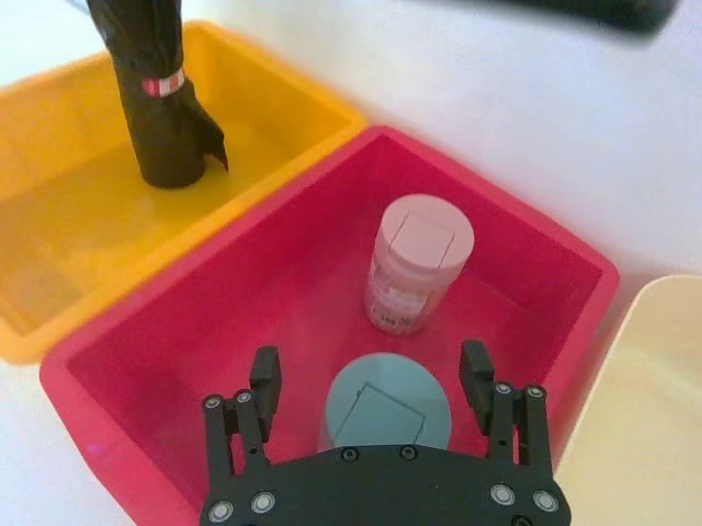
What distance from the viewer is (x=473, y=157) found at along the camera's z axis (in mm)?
302

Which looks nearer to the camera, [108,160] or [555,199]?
[555,199]

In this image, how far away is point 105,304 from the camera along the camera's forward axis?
191 millimetres

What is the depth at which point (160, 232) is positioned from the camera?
0.982 feet

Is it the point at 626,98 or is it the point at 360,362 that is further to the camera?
the point at 626,98

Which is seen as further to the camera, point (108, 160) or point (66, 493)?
point (108, 160)

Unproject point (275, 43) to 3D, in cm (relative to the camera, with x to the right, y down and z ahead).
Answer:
(-6.2, -17.8, 34.6)

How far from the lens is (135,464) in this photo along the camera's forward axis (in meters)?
0.158

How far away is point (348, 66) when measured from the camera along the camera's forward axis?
0.320 meters

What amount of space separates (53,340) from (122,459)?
0.198 ft

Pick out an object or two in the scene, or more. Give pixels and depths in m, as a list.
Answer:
- pink jar (417, 263): 0.213 m
- grey-lidded jar (386, 410): 0.165 m

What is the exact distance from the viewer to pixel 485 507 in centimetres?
9.7

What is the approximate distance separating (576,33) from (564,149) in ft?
0.215

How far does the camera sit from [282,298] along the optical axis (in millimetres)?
281

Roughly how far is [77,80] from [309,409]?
0.877 ft

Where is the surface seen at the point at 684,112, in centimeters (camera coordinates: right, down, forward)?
(16.2, -7.4, 20.8)

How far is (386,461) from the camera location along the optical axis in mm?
110

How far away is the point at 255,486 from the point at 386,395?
0.241ft
